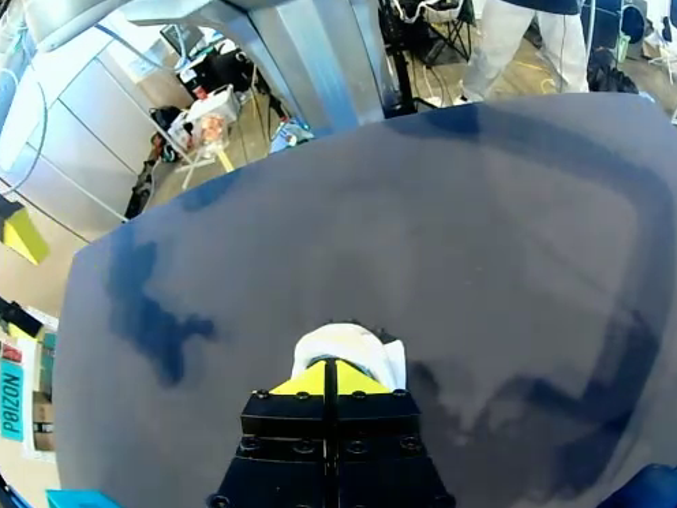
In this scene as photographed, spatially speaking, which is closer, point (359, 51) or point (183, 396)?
point (183, 396)

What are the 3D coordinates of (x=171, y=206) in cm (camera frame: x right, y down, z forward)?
(-34.2, -9.6, 51.5)

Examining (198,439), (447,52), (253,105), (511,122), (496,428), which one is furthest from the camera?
(253,105)

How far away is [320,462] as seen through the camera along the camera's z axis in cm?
6.0

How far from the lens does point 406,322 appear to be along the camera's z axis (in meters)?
0.291

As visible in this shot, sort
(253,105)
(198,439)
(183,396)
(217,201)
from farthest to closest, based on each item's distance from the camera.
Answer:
(253,105), (217,201), (183,396), (198,439)

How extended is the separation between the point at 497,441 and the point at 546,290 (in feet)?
0.547

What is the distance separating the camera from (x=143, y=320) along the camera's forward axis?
1.337ft

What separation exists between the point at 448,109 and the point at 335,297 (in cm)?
34.7

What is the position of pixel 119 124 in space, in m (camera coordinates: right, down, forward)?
(-1.898, -1.124, 1.784)

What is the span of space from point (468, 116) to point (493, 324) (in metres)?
0.320

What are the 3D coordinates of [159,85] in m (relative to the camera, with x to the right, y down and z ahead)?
(-1.716, -1.624, 2.026)

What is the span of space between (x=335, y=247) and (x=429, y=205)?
0.129 metres

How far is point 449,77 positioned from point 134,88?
8.930ft

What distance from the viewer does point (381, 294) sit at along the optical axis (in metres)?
0.313

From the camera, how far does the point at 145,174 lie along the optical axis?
7.007ft

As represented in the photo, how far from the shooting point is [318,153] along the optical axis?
0.443m

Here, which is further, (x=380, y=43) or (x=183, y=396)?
(x=380, y=43)

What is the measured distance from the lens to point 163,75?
1.970m

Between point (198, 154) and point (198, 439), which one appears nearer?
point (198, 439)

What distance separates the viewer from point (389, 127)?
1.388 feet

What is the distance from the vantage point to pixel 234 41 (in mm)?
542

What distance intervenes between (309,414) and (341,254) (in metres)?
0.281
